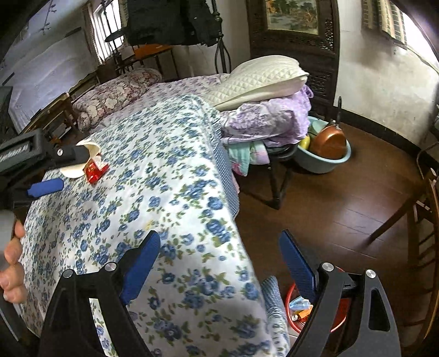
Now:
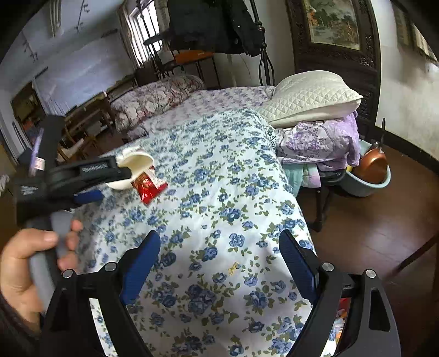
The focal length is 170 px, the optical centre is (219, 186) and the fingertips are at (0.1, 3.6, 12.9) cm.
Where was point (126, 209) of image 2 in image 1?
[79, 193]
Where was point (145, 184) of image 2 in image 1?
[91, 167]
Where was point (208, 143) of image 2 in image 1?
[146, 128]
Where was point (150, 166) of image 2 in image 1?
[97, 153]
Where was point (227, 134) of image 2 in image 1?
[163, 118]
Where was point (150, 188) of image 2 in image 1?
[95, 170]
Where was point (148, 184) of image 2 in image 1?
[93, 167]
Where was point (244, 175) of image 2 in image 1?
[168, 149]
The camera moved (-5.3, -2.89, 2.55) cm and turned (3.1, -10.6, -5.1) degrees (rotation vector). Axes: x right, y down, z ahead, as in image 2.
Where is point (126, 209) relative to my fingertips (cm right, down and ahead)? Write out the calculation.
Same point in image 1: (79, 193)
Lens distortion: too large to triangulate
Depth ≈ 21.7 cm
Right of the camera ≈ -13.4 cm
Down from the camera ≈ 3.3 cm
From the fingertips = (right, down, depth) - fingertips = (-13.4, 3.3, 21.7) - (0.1, 3.6, 12.9) = (-13.5, -0.3, 8.8) cm
Is that point where the fingertips would close? no
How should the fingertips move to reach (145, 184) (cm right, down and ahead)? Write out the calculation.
Same point in image 1: (91, 167)
Lens distortion: too large to triangulate
Depth ≈ 20.9 cm
Right of the camera ≈ -9.8 cm
Down from the camera ≈ -0.4 cm
From the fingertips = (right, down, depth) - fingertips = (-9.8, -0.4, 20.9) - (0.1, 3.6, 12.9) = (-9.9, -4.0, 8.0) cm
Is that point where the fingertips would close? no
